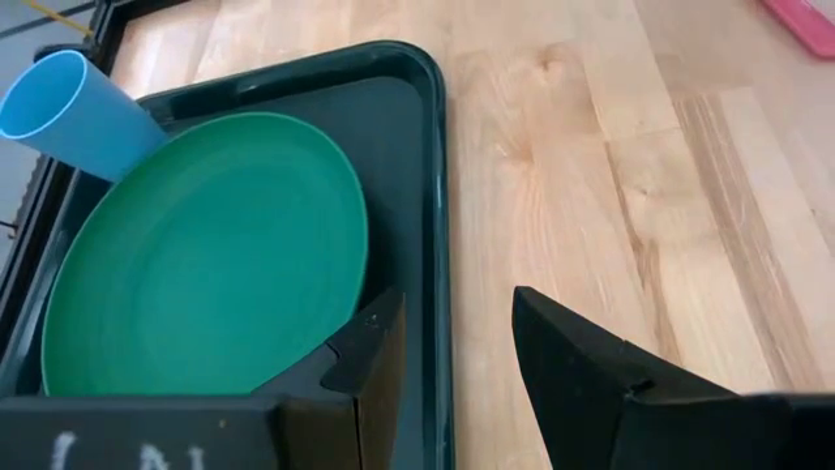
Q: Sideways distance, fingertips to the light-blue cup? Answer in centimeters. A rough figure will do. Answer in JSON. Count left as positive.
A: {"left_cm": 26}
Q: What advance is still needed to bring the fingertips level with the light-blue cup? Answer in centimeters. A rough figure will do. Answer in JSON.
A: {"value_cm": 21}
Q: need the TCP aimed at the light-blue cup, camera frame up or down? Answer in JSON.
A: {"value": "up"}
